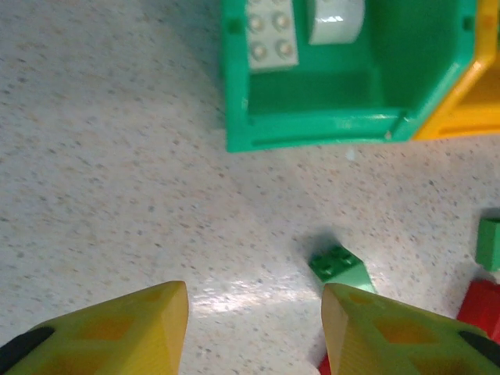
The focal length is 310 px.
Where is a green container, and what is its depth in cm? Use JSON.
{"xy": [372, 89], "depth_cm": 21.1}
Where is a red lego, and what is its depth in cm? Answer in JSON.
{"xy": [480, 310], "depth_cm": 24.6}
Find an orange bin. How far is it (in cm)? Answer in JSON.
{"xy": [469, 111], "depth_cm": 18.9}
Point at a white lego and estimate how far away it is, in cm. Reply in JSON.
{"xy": [271, 38], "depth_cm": 18.7}
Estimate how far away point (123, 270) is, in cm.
21.5
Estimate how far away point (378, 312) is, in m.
0.069
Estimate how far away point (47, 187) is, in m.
0.200
